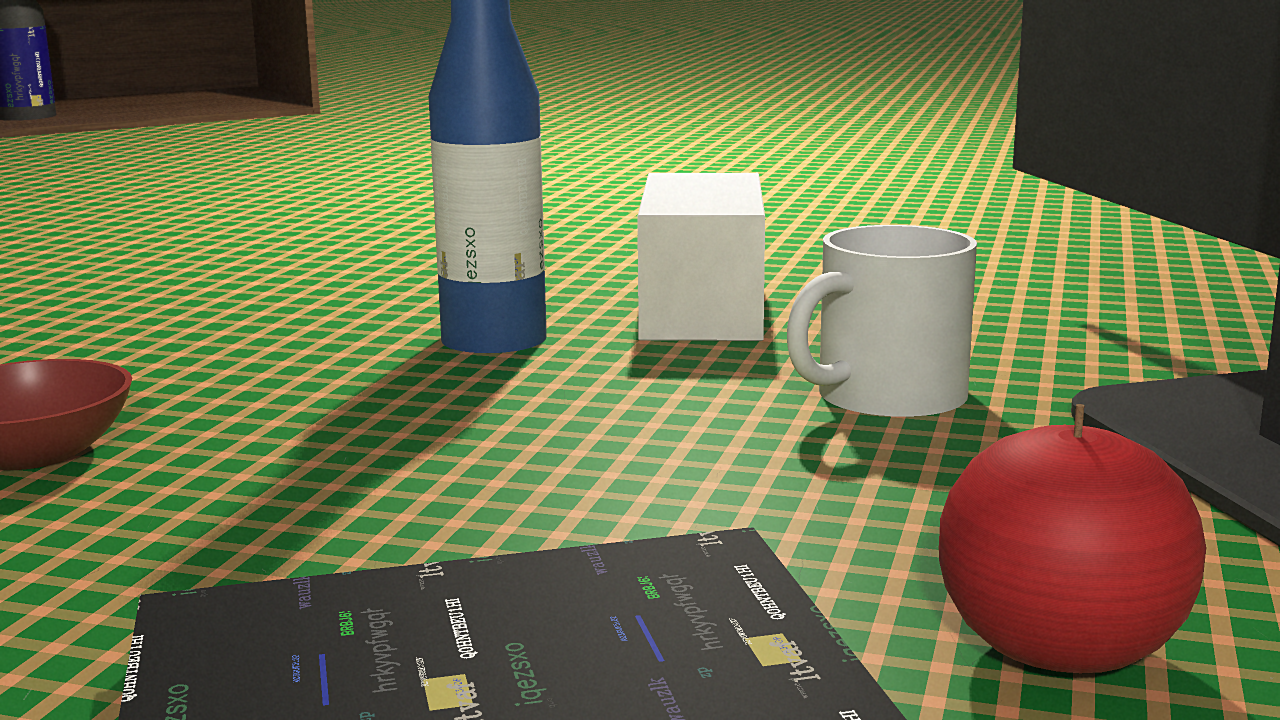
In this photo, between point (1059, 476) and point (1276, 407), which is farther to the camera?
point (1276, 407)

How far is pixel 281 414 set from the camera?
0.721 m

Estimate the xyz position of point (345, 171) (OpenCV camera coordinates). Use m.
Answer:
(-0.275, -0.176, 1.380)

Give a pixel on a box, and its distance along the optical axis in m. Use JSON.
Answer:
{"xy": [701, 257], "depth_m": 0.819}

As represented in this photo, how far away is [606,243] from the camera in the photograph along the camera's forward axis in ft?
3.530

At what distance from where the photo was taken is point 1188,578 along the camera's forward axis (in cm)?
44.3

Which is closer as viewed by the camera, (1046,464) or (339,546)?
(1046,464)

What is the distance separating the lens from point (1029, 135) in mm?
874

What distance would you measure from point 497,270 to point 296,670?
1.282 feet

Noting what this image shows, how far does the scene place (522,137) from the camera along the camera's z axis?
0.790 m

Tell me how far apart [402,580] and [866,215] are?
738 mm

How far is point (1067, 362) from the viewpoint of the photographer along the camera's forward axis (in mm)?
788

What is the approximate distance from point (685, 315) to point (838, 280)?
15.4cm

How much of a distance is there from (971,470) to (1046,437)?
1.00 inches

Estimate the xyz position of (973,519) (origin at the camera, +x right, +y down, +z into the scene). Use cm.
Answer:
(10.3, 4.9, 45.5)

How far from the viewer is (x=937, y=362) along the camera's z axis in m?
0.703

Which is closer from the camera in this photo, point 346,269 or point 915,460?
point 915,460

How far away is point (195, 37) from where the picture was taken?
6.296 feet
